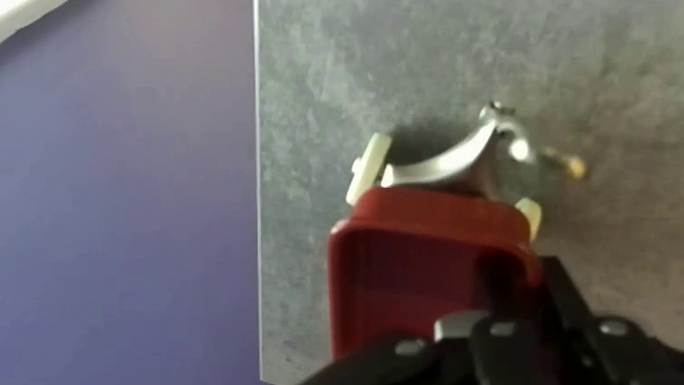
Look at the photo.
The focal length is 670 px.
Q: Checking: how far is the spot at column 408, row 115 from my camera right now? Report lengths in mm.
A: 173
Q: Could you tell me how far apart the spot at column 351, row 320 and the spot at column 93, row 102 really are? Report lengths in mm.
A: 345
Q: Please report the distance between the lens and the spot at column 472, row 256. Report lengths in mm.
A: 154
